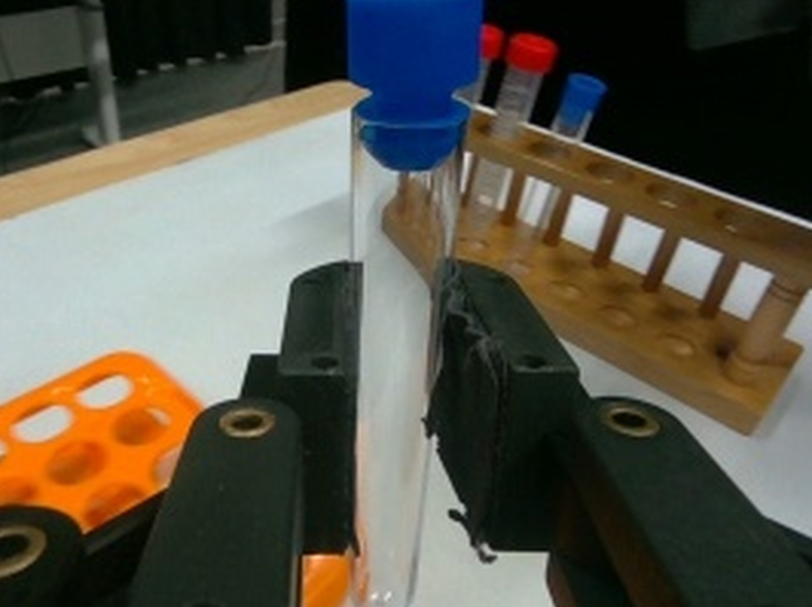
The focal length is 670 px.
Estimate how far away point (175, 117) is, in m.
2.061
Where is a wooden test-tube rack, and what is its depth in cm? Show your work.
Pixel: (715, 358)
Opposite edges: (601, 356), (672, 177)
Span in pixels = sqrt((672 - 601)**2 + (356 - 177)**2) = 193 px
Physical span ~ 9.1 cm
Depth = focal length * physical span / span in pixels = 670 * 9.1 / 193 = 31.6 cm
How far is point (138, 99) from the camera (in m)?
2.166
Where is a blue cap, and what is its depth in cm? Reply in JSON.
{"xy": [413, 16], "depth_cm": 6.1}
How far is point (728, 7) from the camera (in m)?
0.257
